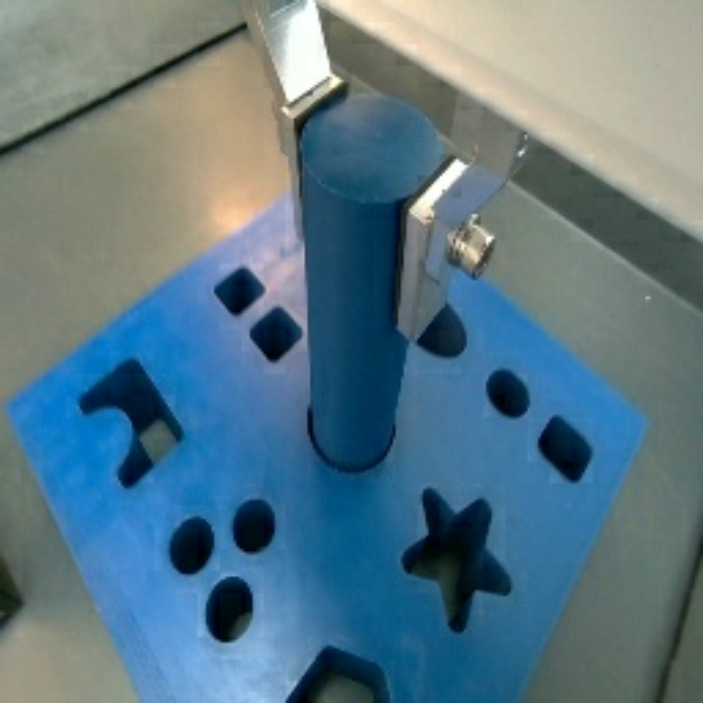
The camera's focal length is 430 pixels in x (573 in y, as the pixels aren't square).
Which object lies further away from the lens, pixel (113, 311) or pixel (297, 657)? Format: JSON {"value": "pixel (113, 311)"}
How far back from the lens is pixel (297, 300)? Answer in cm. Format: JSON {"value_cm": 24.2}
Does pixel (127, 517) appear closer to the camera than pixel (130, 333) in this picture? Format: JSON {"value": true}
